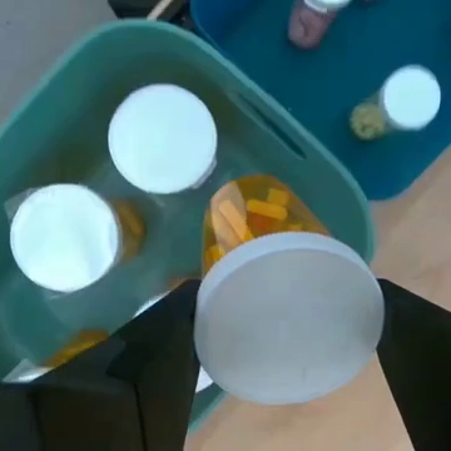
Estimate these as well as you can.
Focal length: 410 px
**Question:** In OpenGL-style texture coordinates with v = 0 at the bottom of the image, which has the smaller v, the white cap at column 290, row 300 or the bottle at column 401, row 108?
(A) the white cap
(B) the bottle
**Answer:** (A)

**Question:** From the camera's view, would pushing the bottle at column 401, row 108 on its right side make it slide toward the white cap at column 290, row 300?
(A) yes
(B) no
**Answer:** (A)

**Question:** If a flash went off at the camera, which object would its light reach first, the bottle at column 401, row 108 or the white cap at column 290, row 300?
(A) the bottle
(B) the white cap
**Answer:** (B)

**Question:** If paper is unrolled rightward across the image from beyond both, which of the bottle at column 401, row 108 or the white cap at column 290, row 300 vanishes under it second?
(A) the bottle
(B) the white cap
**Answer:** (A)

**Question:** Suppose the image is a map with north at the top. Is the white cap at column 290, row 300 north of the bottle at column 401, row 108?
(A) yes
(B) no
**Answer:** (B)

